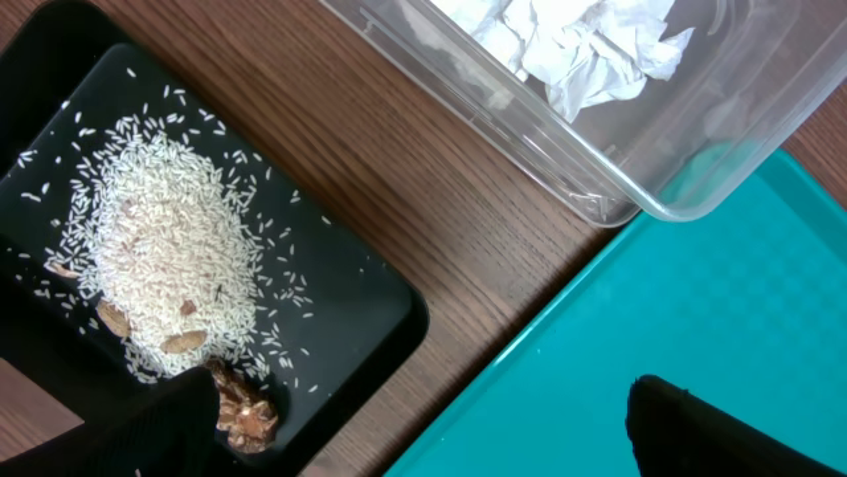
Q: Horizontal and vertical move so the jaws point at the black tray located at (69, 57)? Give it in centimetres. Digits only. Positive means right and down.
A: -20.9, -5.8
Q: How far must I push the gripper forward so the fingertips line up with the black tray located at (69, 57)? Give it in centimetres. Digits only.
A: 20.1
